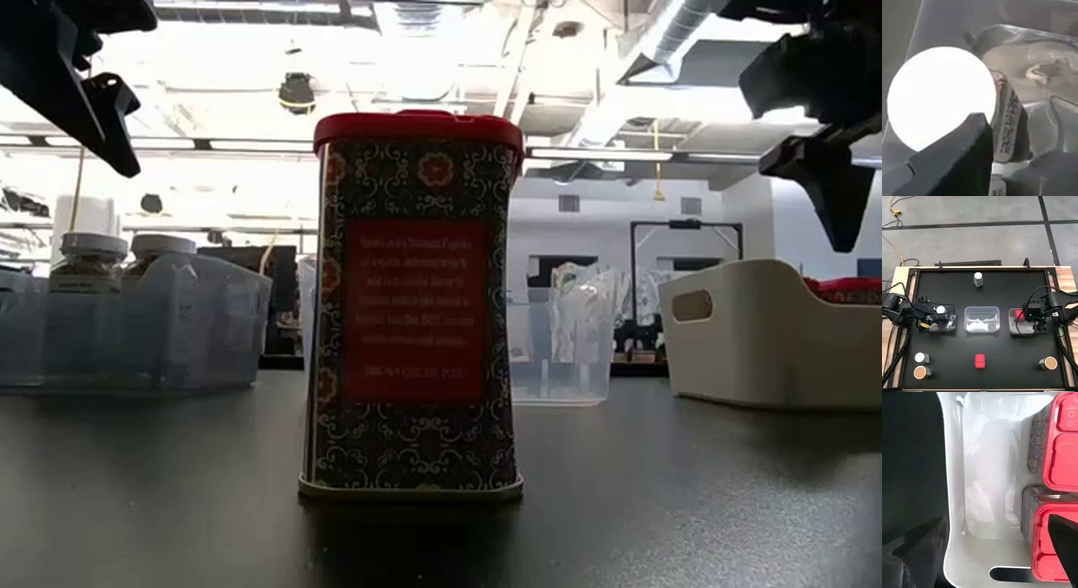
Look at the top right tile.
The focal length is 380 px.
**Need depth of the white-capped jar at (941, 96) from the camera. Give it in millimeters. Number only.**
166

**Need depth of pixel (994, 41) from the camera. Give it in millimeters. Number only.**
286

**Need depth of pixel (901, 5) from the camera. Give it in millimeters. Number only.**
311

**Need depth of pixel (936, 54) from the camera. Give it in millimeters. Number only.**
171

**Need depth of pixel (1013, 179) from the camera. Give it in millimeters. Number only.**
268

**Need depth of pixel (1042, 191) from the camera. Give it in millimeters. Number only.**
262

